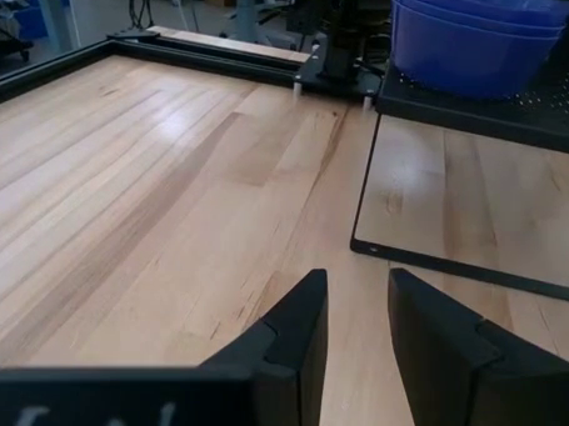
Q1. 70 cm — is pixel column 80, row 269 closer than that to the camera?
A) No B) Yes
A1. B)

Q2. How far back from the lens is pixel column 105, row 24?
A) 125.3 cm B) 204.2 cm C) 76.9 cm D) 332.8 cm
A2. D)

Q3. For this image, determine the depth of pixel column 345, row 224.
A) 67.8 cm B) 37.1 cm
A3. B)

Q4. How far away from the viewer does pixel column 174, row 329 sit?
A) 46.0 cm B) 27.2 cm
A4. B)

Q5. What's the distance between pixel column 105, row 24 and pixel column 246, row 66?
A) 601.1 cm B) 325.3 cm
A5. B)

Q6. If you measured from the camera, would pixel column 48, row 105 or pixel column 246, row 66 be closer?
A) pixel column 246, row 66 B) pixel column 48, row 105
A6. B)

